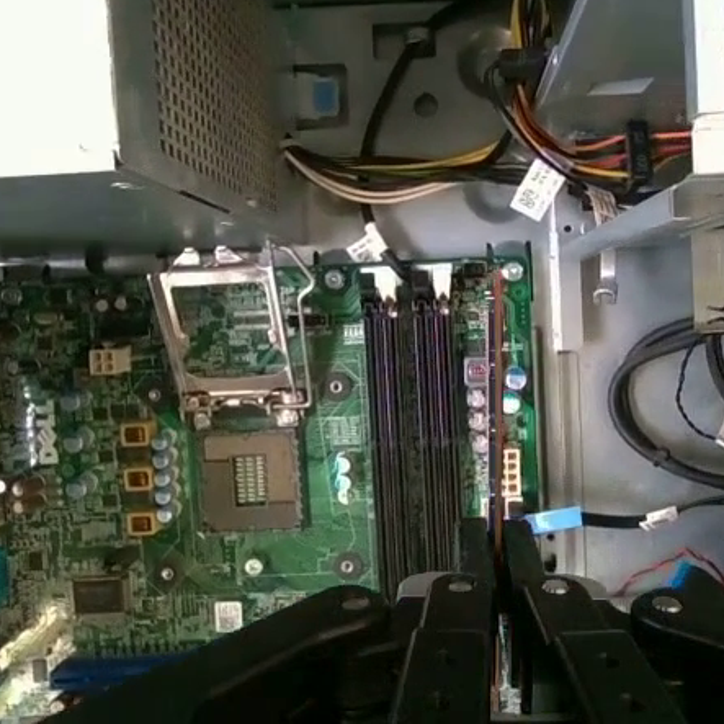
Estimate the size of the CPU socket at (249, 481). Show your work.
Actual size ≈ 4.0 cm
Edge pixels: (248, 434), (251, 530)
Apparent size = sqrt((251 - 248)^2 + (530 - 434)^2) = 96 px
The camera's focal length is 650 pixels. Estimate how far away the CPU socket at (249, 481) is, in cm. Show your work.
Depth = focal length * actual size / apparent size = 650 * 4.0 / 96 = 27.1 cm
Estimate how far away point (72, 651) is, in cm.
27.0
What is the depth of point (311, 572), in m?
0.269
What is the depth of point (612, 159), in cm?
23.9
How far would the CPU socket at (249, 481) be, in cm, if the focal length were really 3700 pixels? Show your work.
Depth = focal length * actual size / apparent size = 3700 * 4.0 / 96 = 154.2 cm
